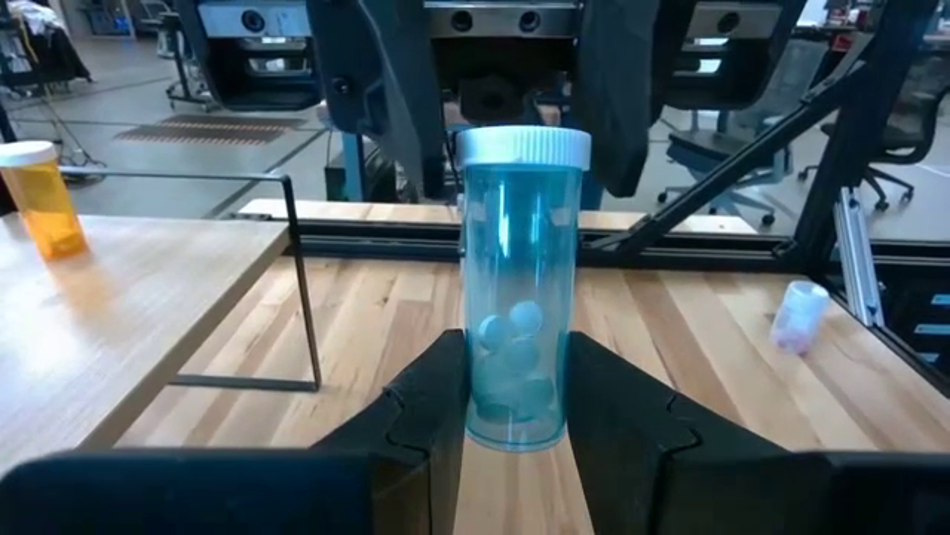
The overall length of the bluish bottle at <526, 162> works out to 63 mm.
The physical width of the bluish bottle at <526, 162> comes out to 22 mm.
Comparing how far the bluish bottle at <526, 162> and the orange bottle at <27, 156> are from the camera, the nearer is the bluish bottle.
